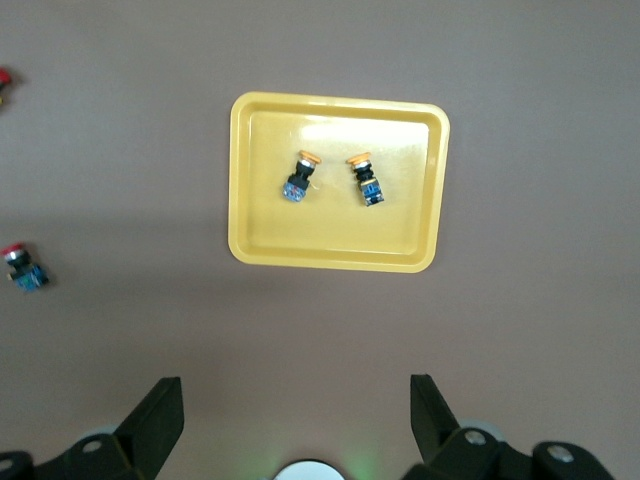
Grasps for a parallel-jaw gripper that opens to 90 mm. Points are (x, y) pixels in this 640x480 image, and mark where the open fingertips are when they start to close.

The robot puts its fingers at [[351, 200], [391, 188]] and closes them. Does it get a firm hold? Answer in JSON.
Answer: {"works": true}

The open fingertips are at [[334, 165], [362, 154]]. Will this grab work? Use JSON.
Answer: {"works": false, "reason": "finger_hits_object"}

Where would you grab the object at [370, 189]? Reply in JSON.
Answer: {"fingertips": [[351, 185], [379, 173]]}

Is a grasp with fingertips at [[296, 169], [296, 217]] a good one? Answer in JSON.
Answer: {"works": false, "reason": "finger_hits_object"}

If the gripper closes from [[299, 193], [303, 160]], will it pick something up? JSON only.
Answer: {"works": false, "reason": "too_narrow"}

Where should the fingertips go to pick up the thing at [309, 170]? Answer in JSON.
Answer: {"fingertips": [[286, 170], [316, 183]]}

